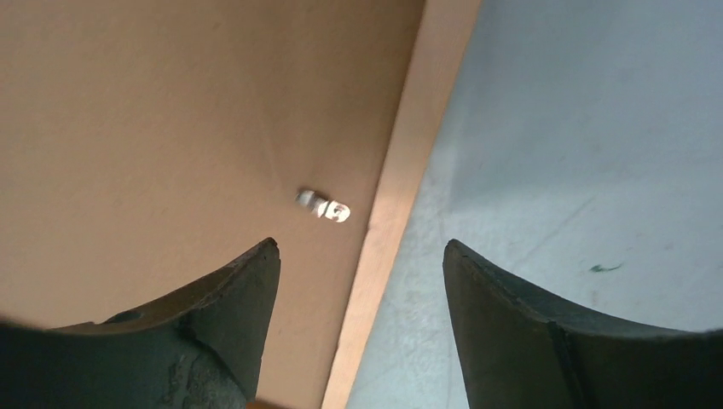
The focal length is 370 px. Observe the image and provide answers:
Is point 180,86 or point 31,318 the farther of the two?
point 31,318

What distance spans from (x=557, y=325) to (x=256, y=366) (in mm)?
90

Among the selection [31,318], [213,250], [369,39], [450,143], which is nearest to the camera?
[369,39]

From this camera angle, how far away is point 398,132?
138 mm

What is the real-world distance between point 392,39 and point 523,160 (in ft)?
0.220

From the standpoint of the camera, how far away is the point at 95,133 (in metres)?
0.171

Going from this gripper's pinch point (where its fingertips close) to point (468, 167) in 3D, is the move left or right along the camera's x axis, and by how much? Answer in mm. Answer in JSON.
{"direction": "right", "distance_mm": 43}

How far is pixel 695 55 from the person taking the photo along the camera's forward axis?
4.40 inches

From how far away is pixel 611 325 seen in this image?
0.067 metres

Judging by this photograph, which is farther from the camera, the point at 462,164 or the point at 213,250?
the point at 213,250

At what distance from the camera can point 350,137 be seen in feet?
0.471

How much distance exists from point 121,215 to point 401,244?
6.01 inches

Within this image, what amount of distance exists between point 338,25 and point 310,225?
0.089 metres

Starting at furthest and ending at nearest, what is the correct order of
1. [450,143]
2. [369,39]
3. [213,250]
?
[213,250], [450,143], [369,39]

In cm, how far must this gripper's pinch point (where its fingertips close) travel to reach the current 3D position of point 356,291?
4.8

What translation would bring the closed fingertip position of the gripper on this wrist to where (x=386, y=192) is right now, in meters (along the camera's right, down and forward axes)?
(0.011, -0.022, 0.005)

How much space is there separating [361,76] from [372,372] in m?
0.189

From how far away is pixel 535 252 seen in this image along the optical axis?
0.534 ft

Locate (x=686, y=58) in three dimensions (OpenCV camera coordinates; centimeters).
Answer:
(10.0, -4.5, 11.3)

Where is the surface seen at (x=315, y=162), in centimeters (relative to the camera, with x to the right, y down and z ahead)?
(-2.0, -1.8, 15.4)

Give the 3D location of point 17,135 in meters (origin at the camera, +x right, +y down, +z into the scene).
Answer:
(-0.173, -0.035, 0.181)

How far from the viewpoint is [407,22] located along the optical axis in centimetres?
11.7

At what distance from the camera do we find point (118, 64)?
14.8cm

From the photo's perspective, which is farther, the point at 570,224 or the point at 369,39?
the point at 570,224

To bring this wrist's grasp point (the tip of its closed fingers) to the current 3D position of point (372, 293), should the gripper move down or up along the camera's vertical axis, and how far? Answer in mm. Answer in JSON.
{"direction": "down", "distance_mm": 29}

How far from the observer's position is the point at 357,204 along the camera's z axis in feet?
0.531
